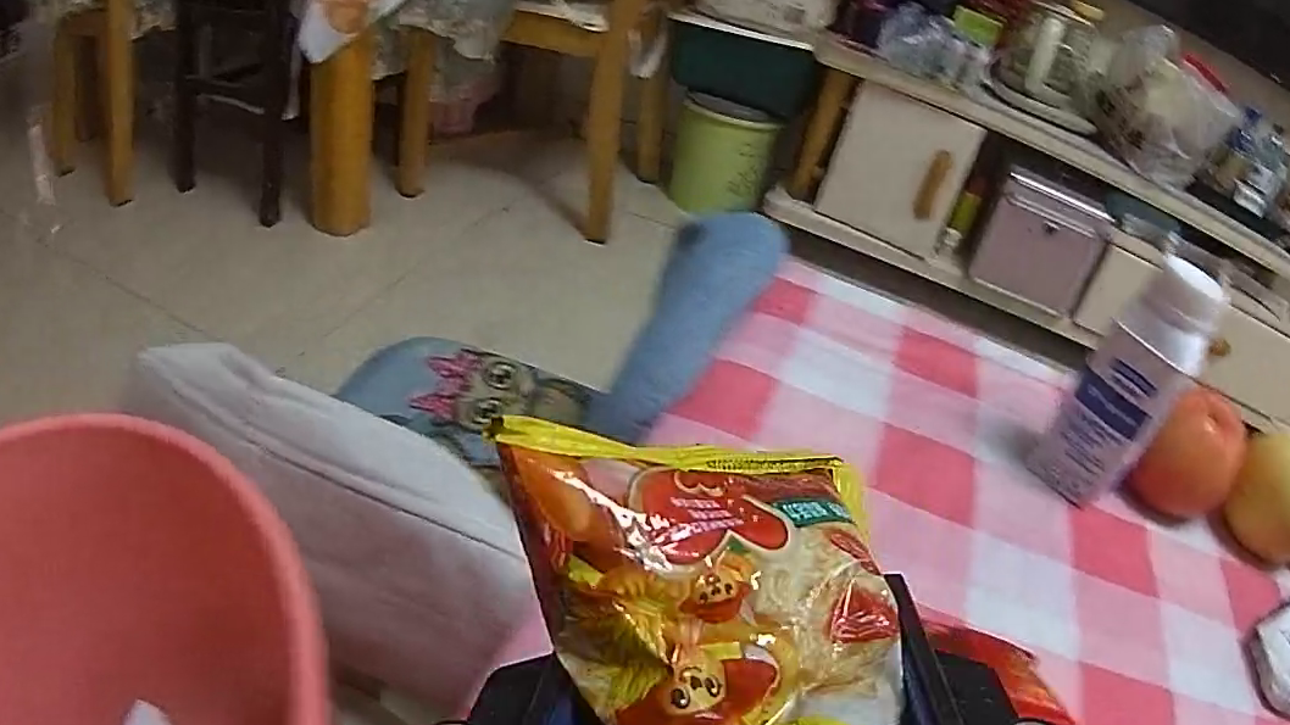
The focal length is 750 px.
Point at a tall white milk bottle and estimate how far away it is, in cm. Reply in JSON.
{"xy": [1150, 360], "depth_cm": 32.0}
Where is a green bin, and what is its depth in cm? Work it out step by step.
Position in the image: (723, 151)
Edge pixels: (674, 147), (769, 172)
Apparent size = √((769 − 674)² + (172 − 147)²) = 98 px
True size ≈ 20.9 cm
Depth = focal length × true size ÷ apparent size = 750 × 20.9 ÷ 98 = 159.9 cm
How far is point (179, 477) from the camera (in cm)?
18.2
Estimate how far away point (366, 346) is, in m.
1.007
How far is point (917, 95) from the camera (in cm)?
124.5
